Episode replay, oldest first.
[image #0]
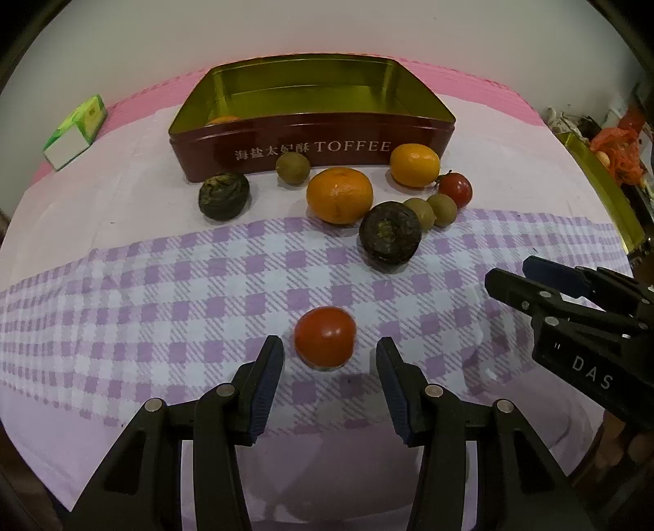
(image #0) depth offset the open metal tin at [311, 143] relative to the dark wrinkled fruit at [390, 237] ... 0.027 metres
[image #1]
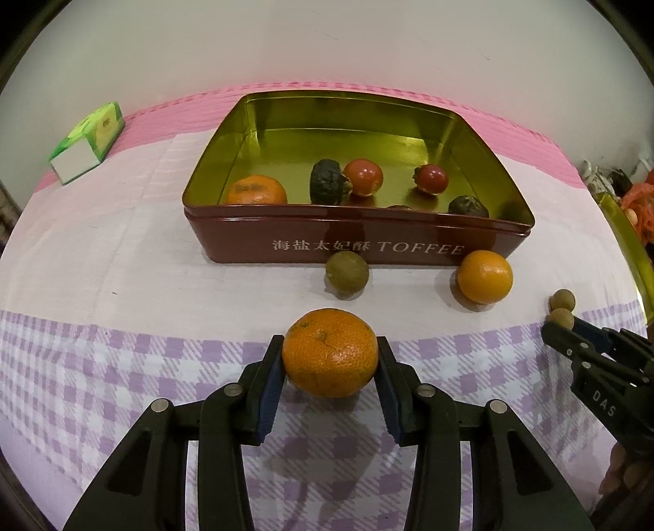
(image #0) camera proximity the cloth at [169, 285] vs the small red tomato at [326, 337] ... The small red tomato
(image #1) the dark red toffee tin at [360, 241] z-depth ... 0.141 metres
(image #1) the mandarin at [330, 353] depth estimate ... 0.092 metres
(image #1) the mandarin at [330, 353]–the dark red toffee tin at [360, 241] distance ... 0.071 metres
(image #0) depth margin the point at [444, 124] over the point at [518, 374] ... 0.031 metres
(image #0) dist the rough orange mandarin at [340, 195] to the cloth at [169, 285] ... 0.124 metres
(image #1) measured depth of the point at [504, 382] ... 0.125 metres
